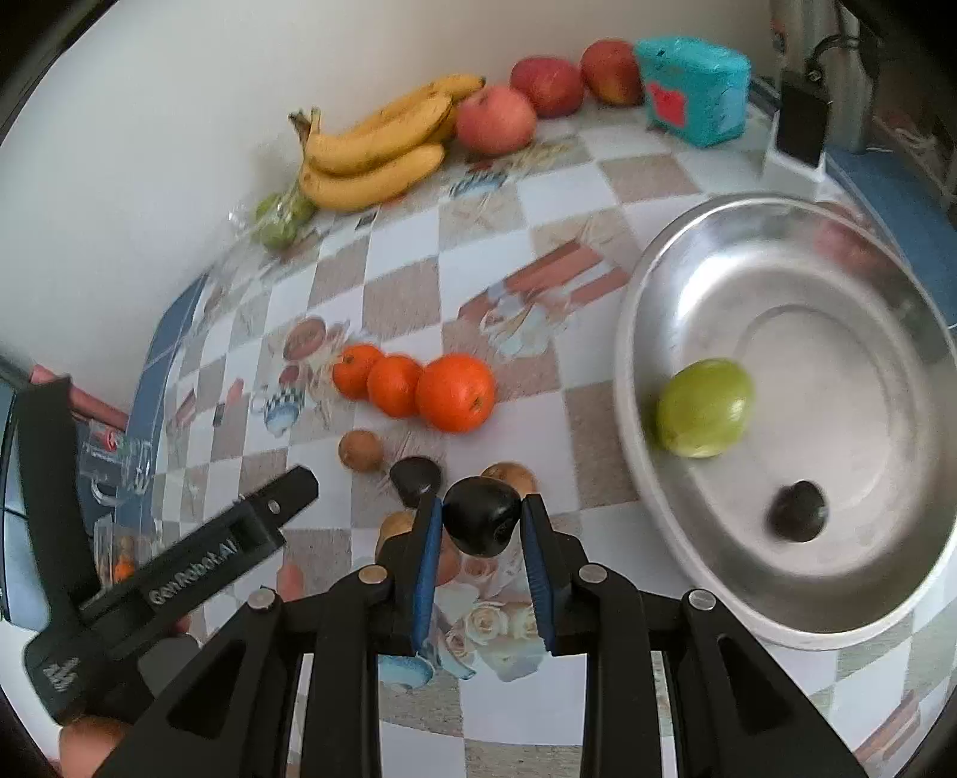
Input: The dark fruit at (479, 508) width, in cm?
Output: It's about 2.5cm across.
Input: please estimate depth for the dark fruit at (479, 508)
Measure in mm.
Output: The dark fruit at (479, 508) sits about 115mm away.
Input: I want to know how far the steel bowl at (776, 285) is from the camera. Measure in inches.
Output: Its depth is about 5.9in.
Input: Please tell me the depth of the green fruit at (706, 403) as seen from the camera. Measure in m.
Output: Estimated at 0.123m.
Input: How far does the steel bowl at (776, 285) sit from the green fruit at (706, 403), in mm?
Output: They're about 113mm apart.
